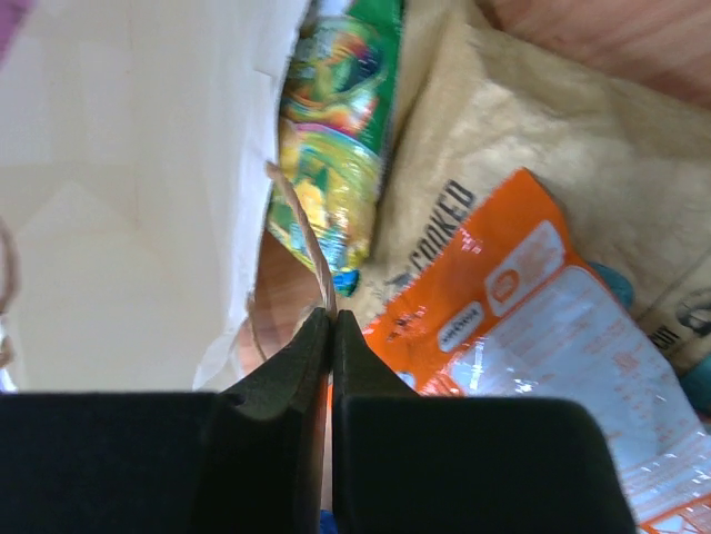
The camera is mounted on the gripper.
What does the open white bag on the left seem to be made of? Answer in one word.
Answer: Paper
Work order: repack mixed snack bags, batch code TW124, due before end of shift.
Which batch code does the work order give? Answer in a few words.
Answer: TW124
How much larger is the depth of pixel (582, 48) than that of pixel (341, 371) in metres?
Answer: 0.057 m
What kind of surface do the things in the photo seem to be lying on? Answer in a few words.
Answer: a brown wooden-looking surface
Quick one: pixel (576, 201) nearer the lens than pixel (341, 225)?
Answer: yes
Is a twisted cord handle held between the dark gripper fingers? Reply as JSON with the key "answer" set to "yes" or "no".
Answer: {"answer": "yes"}
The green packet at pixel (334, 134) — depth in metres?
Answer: 0.167 m
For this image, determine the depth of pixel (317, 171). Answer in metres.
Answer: 0.177 m
